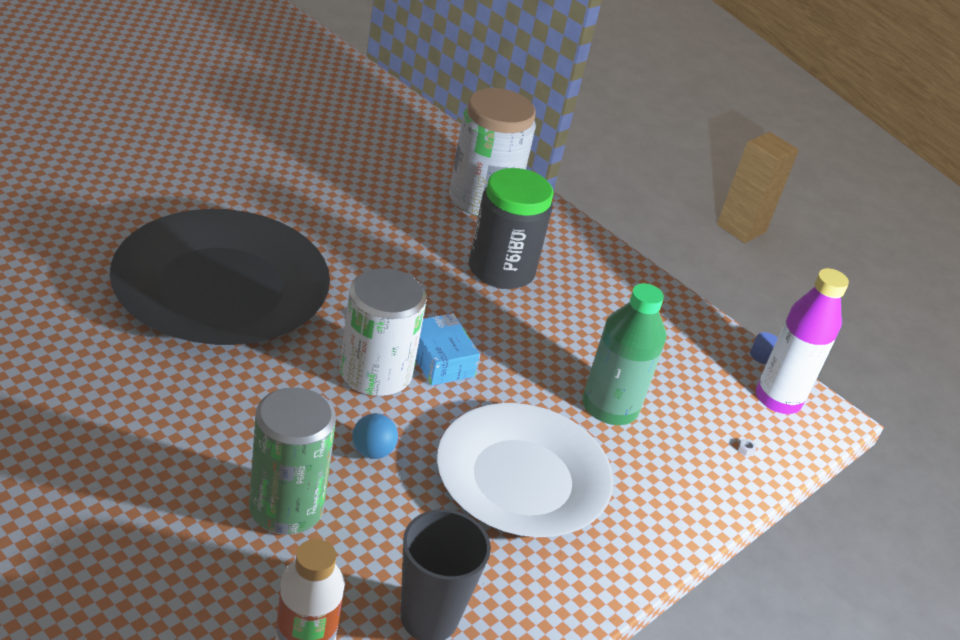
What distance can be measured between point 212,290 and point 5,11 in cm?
64.5

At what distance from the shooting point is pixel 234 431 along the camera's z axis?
3.741 ft

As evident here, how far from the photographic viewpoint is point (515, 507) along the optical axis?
1.123 metres

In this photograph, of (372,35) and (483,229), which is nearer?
(483,229)

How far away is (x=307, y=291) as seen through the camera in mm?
1291

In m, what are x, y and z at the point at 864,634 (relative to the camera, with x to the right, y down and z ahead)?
(0.712, 0.583, 2.251)

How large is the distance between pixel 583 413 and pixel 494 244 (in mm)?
219

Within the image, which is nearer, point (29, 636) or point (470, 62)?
point (29, 636)

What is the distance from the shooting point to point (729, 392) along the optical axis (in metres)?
1.304

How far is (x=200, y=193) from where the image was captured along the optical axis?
141.2 cm

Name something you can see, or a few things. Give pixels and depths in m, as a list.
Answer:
- nut (747,450): 1.227 m

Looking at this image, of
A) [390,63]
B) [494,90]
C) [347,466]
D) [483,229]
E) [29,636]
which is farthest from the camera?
[390,63]

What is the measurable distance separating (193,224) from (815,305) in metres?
0.670

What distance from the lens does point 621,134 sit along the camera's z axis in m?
3.486

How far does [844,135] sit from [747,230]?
78.3 cm

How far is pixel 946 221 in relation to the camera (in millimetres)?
3427

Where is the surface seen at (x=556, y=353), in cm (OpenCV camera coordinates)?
(8.2, 3.6, 130.4)

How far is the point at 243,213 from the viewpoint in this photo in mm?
1362
